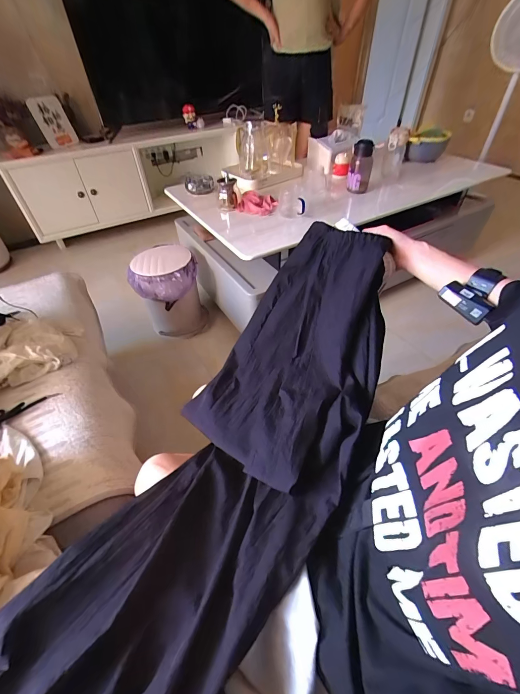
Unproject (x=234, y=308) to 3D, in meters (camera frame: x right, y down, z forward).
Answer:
(-0.104, -0.161, 1.259)

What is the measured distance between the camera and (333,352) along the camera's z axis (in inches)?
20.51

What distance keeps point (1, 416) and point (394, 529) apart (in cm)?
68.5

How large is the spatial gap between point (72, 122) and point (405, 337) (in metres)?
2.544

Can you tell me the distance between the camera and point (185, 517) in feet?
1.292

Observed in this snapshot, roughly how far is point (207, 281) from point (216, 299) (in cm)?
13.1

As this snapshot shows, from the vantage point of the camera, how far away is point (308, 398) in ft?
1.633

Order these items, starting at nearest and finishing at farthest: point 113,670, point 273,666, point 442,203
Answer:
point 113,670
point 273,666
point 442,203

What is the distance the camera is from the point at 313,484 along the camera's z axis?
0.420 m

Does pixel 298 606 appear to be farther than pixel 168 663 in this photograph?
Yes

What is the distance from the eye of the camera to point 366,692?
27.6 centimetres

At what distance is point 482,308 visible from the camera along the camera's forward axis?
0.440 meters

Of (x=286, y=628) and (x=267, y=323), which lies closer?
(x=286, y=628)

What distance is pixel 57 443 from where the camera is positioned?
55.0 centimetres

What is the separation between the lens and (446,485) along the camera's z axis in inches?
9.65

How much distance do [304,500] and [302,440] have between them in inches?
3.14

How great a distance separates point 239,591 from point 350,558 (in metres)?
0.132

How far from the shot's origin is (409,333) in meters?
1.397

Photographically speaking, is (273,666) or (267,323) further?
(267,323)

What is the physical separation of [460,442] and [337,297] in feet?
1.132

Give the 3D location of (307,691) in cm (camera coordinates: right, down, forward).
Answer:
(4.9, 35.2, 30.4)

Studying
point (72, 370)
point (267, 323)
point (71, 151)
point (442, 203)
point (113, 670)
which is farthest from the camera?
point (71, 151)

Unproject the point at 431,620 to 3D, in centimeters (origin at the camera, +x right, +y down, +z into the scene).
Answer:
(12.0, 19.1, 21.0)
